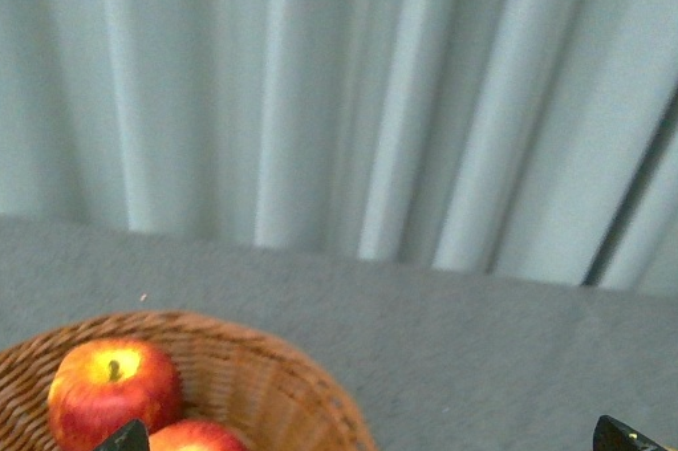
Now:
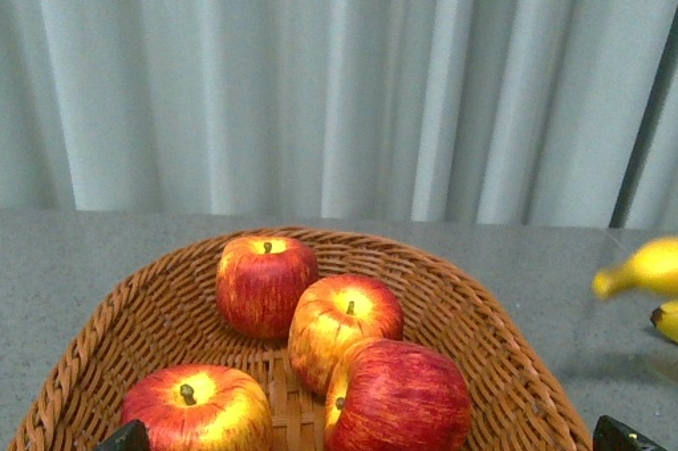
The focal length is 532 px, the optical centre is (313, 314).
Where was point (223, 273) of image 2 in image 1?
[50, 402]
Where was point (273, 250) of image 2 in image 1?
[120, 372]
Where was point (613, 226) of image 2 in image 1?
[587, 283]
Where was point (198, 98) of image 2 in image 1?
[109, 99]
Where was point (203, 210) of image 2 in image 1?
[121, 223]
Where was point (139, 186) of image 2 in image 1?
[48, 189]
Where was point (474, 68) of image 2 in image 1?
[444, 90]
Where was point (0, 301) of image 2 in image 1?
out of view
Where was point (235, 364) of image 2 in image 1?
out of view
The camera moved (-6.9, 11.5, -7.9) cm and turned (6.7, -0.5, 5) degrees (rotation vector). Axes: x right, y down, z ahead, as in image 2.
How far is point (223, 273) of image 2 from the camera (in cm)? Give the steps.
In image 1: (50, 402)
Lens distortion: small
Without the rotation = (50, 402) rotated by (-6.7, 0.5, -5) degrees = (60, 490)
Disparity in y = 490 - 273 = 217 px
Pixels from centre = 490 - 314 = 176 px
Depth = (focal length × move down - pixels from centre × move ahead) / disparity = (532 × 11.5 - 176 × (-7.9)) / 217 = (6118 - (-1390.4)) / 217 = 7508.4 / 217 = 34.6 cm
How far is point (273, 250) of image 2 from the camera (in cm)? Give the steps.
In image 1: (120, 372)
Lens distortion: small
Without the rotation = (120, 372) rotated by (-6.7, 0.5, -5) degrees = (130, 453)
Disparity in y = 453 - 250 = 203 px
Pixels from centre = 453 - 314 = 139 px
Depth = (focal length × move down - pixels from centre × move ahead) / disparity = (532 × 11.5 - 139 × (-7.9)) / 203 = (6118 - (-1098.1)) / 203 = 7216.1 / 203 = 35.5 cm
